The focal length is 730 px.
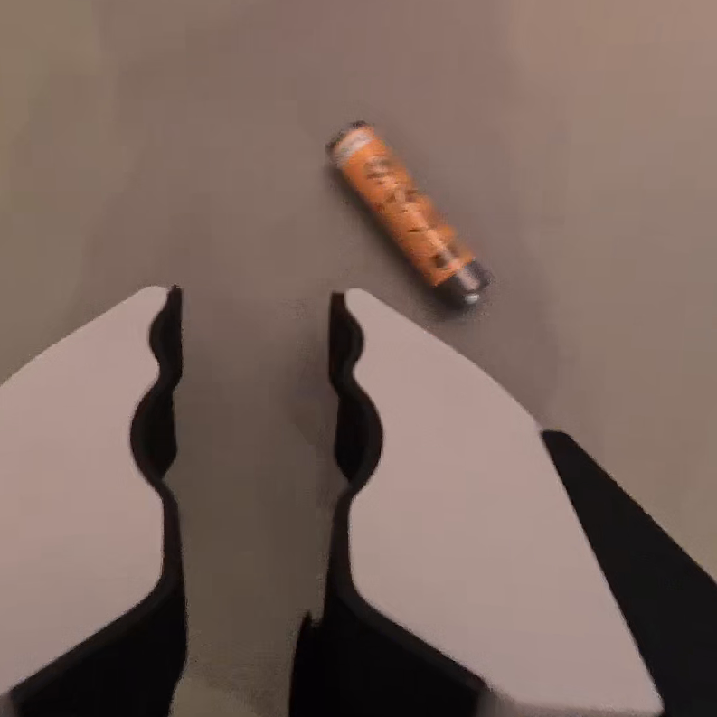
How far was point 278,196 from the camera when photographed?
0.163 metres

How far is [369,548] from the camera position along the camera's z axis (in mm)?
78

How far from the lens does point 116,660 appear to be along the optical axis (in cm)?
6.6

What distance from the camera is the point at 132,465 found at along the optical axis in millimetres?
84

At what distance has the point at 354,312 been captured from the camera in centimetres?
11.9

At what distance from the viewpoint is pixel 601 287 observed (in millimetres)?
153

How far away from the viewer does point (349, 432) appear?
107 millimetres
